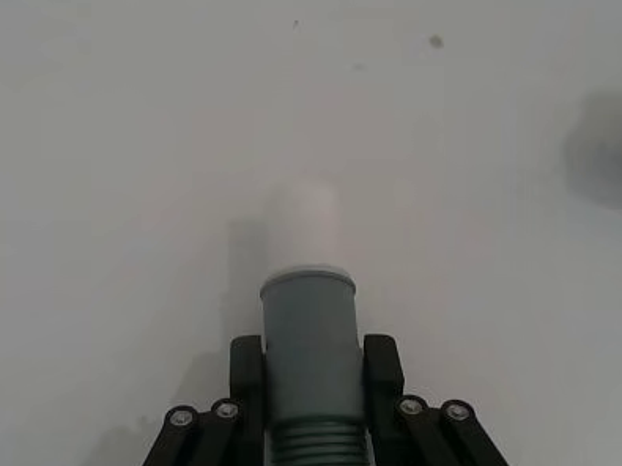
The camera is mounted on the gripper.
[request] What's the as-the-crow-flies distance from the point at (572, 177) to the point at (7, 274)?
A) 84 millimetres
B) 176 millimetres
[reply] B)
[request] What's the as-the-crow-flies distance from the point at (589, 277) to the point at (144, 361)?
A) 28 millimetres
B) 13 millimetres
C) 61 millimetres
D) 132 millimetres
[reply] D)
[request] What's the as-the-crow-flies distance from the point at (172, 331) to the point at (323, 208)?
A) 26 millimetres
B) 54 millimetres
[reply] B)
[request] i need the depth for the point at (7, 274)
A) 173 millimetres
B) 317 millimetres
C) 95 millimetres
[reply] A)
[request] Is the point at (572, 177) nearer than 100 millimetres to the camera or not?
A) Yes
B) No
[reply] B)
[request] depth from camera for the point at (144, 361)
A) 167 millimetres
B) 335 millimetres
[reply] A)
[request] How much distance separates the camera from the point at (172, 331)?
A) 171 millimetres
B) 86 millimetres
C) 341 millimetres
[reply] A)
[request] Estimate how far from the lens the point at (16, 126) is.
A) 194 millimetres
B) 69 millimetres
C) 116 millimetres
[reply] A)
